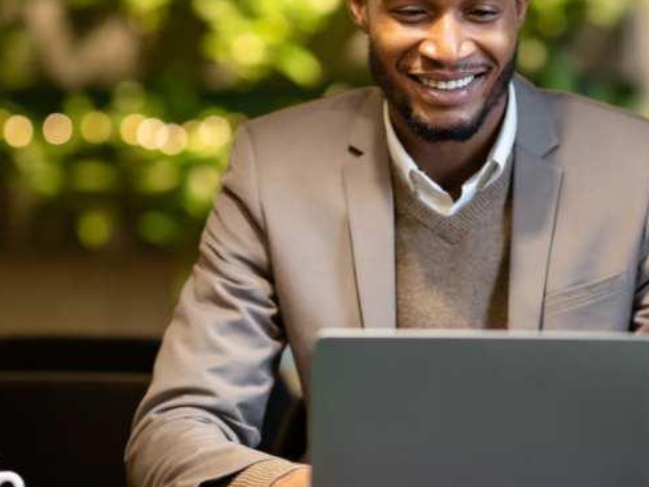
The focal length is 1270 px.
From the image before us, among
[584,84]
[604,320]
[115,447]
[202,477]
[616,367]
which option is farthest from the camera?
[584,84]

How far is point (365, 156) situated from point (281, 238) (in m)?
0.18

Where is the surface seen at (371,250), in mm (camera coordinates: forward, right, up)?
(1793, 67, -10)

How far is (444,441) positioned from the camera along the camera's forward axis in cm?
105

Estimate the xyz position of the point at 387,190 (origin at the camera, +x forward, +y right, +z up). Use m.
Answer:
(1.83, 0.09, 0.08)

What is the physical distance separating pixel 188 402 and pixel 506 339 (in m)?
0.74

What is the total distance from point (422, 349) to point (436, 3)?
2.73 ft

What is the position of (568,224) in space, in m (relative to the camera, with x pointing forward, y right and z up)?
(1.76, 0.34, 0.03)

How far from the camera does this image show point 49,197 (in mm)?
3719

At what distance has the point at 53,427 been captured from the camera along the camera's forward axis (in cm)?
213

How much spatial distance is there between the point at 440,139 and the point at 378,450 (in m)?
0.84

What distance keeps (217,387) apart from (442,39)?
57 centimetres

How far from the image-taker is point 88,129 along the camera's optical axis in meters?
3.70

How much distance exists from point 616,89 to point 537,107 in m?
1.78

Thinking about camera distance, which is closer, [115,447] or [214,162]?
[115,447]

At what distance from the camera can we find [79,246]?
378 cm

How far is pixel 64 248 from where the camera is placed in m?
3.79

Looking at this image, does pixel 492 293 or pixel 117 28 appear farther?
pixel 117 28

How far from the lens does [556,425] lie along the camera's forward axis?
3.41ft

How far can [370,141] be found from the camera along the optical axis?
1884 millimetres

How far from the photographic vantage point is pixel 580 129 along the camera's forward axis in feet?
6.05

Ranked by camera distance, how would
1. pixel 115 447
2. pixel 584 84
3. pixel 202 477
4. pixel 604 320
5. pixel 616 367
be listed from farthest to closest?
pixel 584 84, pixel 115 447, pixel 604 320, pixel 202 477, pixel 616 367

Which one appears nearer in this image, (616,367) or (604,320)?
(616,367)
